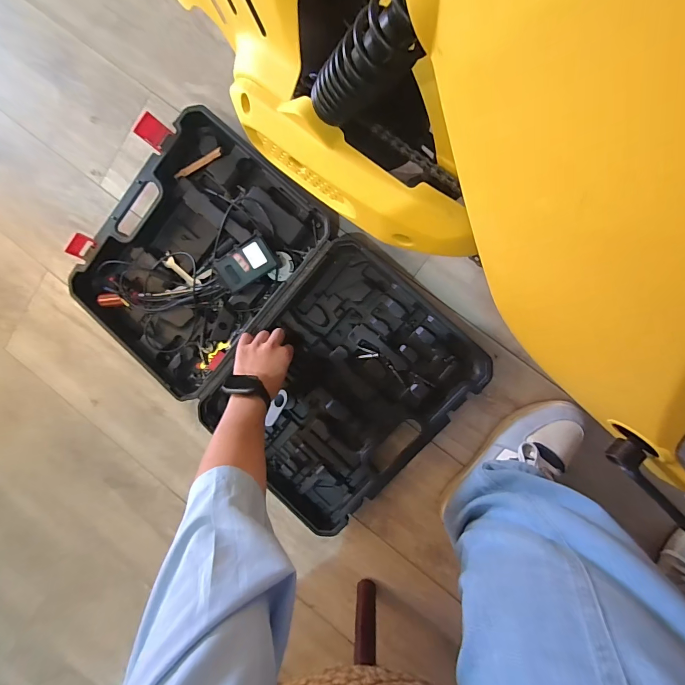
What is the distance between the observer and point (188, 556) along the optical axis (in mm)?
276

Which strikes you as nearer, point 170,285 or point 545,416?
point 545,416

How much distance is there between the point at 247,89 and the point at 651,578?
531 mm

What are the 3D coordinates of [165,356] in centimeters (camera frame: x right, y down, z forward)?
(-33.6, 2.7, 68.2)

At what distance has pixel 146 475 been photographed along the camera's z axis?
707 mm

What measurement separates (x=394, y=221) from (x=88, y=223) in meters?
0.662

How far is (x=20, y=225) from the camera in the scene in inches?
28.74

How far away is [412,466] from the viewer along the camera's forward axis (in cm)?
63.0

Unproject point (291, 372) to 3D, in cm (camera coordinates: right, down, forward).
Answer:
(-8.9, 5.2, 62.9)

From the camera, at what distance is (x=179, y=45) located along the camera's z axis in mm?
631

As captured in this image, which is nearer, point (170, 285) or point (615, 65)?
point (615, 65)

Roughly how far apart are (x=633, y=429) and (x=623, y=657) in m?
0.182

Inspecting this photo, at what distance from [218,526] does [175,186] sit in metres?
0.594

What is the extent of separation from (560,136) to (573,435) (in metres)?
0.412

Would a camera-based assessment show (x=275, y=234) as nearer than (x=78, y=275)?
Yes

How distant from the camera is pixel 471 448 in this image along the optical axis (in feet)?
2.000

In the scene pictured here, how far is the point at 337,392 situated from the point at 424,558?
12.97 inches

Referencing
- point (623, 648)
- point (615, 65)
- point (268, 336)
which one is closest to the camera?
point (623, 648)

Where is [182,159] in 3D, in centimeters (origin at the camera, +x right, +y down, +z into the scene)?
(-28.5, -32.5, 63.7)

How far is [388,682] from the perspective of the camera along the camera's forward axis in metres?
0.458

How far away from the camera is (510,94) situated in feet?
1.591

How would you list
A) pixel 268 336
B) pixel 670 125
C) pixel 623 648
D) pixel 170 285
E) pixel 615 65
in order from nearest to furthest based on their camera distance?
1. pixel 623 648
2. pixel 670 125
3. pixel 615 65
4. pixel 268 336
5. pixel 170 285

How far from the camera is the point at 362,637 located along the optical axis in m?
0.567
